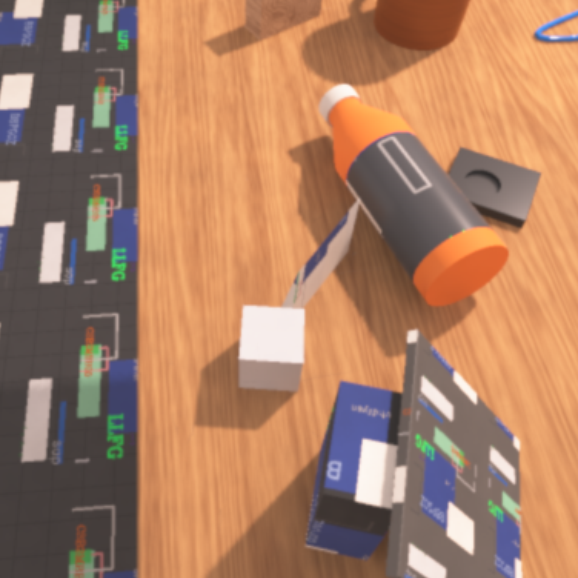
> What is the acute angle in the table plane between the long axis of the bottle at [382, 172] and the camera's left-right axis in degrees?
65 degrees
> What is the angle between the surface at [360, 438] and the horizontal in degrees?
0 degrees
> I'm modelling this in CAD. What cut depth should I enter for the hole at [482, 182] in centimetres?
0.4 centimetres
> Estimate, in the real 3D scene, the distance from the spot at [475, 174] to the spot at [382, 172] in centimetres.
10.6 centimetres
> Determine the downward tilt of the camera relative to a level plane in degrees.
55 degrees
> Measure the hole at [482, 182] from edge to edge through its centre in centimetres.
2.6 centimetres
